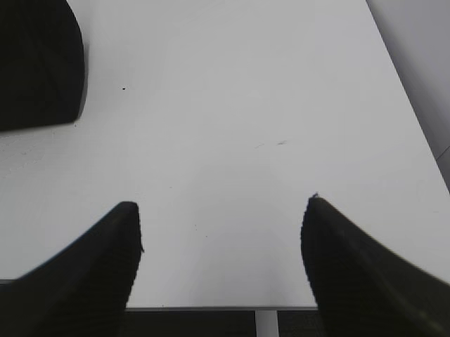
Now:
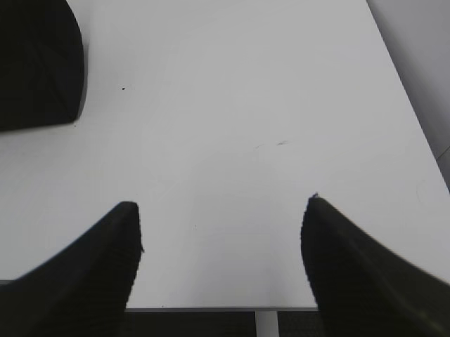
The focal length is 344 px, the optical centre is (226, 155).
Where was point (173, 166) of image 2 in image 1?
[173, 166]
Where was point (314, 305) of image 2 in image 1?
[314, 305]
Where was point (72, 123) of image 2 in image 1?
[72, 123]
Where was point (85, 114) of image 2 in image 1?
[85, 114]
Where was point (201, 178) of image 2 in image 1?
[201, 178]
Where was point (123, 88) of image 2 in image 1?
[123, 88]
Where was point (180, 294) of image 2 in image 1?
[180, 294]
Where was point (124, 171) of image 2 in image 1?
[124, 171]
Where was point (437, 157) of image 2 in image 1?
[437, 157]
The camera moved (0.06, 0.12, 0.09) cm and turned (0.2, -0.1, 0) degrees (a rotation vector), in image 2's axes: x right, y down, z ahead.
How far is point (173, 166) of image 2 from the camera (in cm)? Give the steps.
In image 1: (173, 166)
Lens distortion: small
Without the rotation = (173, 166) rotated by (-0.2, 0.1, 0) degrees = (174, 167)
Parallax in x = 174 − 173 = 1 px, too small to triangulate
Estimated depth ≈ 38.1 cm
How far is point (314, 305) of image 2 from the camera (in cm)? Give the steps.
In image 1: (314, 305)
Lens distortion: small
Without the rotation = (314, 305) rotated by (-0.2, 0.1, 0) degrees = (315, 306)
Parallax in x = 315 − 314 = 1 px, too small to triangulate
Estimated depth ≈ 30.6 cm
